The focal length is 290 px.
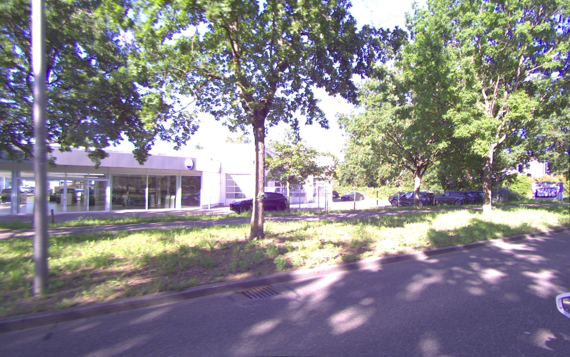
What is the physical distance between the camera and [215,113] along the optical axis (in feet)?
30.5

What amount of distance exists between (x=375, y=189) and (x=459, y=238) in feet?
162

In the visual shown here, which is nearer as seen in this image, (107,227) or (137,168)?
(107,227)

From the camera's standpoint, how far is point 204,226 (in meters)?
9.20

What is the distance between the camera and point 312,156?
18092 millimetres

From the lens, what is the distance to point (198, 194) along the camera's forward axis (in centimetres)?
2761

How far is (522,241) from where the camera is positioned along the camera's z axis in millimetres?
8556

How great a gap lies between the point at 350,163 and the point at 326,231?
1353 centimetres

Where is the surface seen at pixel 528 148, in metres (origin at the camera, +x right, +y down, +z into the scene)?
(21.56, -2.77, 26.06)

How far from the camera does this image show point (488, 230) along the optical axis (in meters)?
9.25

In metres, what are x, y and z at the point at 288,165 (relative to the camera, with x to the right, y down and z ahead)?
(0.06, -0.94, 19.44)

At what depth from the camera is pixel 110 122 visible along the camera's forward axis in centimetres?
1054

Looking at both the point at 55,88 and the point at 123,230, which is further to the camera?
the point at 55,88

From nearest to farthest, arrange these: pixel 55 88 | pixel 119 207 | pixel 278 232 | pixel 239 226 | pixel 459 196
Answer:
1. pixel 278 232
2. pixel 239 226
3. pixel 55 88
4. pixel 119 207
5. pixel 459 196

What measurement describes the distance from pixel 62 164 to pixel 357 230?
909 inches

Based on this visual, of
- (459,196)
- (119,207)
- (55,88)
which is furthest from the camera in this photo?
(459,196)

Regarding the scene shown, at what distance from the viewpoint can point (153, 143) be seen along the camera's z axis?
8.54 meters

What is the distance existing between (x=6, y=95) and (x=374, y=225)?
45.0 ft

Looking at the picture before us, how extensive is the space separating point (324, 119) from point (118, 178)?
4231 cm

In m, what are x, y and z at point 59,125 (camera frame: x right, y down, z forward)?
(-10.34, -2.38, 13.26)

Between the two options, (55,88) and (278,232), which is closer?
(278,232)

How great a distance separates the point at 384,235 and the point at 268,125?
14.8 ft

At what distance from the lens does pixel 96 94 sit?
9.82m
